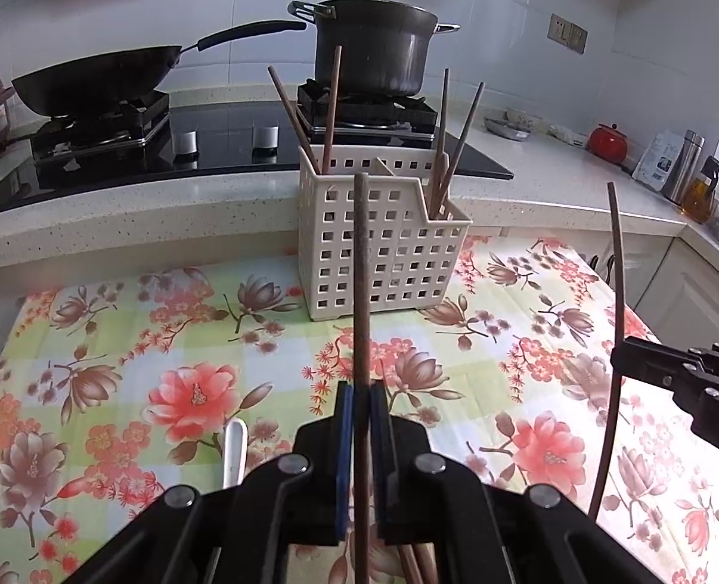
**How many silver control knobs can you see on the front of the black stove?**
Two knobs

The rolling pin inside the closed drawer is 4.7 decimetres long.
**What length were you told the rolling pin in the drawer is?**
The rolling pin is 4.7 decimetres long.

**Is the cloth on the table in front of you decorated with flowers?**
Yes, it is

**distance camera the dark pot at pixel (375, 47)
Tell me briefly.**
Close to 18.0 inches.

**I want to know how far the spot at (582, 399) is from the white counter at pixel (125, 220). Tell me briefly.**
18.7 inches or so.

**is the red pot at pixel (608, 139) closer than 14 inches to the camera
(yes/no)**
no

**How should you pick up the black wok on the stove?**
By its long handle

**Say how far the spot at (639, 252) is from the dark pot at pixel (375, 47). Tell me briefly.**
Best guess: 26.7 inches.

